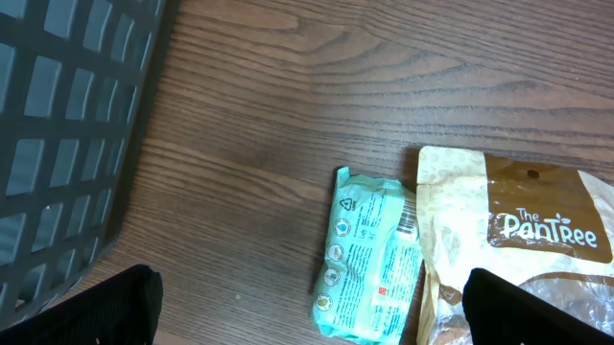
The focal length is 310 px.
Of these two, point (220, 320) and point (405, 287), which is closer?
point (405, 287)

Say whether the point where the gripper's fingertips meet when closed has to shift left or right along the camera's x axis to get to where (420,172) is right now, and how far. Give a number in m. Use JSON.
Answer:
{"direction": "right", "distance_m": 0.078}

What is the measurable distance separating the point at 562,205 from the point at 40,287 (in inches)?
12.51

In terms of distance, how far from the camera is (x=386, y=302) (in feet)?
0.745

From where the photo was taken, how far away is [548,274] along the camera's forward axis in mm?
190

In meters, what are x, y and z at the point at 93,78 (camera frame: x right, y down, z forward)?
(-0.112, -0.050, 0.161)

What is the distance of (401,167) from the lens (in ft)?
0.803

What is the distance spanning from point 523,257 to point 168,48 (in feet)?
0.967

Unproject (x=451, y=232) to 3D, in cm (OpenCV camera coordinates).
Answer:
(9.2, 3.8, 20.1)

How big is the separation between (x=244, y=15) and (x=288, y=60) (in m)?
0.049

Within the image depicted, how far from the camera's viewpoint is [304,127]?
247 millimetres

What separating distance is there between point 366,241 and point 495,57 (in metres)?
0.169

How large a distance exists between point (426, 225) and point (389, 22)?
0.154 m

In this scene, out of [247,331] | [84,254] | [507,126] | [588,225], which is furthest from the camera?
[247,331]

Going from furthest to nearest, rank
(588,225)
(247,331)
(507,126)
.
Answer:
1. (247,331)
2. (507,126)
3. (588,225)

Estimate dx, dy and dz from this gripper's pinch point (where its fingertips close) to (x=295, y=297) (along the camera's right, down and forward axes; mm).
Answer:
(-9, 70, 165)

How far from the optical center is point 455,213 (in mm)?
200

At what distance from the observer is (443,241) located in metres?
0.205

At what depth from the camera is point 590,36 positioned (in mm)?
227

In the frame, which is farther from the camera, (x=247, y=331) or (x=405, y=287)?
(x=247, y=331)

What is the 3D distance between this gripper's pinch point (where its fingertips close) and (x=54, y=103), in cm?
14.0

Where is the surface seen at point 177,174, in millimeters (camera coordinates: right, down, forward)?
(-109, 1, 258)

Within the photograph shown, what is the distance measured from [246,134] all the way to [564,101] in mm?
245

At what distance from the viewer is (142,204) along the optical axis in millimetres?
262

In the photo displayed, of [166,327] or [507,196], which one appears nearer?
[507,196]

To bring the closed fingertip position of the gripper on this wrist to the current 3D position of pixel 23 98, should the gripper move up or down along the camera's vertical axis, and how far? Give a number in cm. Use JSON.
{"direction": "up", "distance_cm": 6.4}

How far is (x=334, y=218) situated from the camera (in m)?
0.229
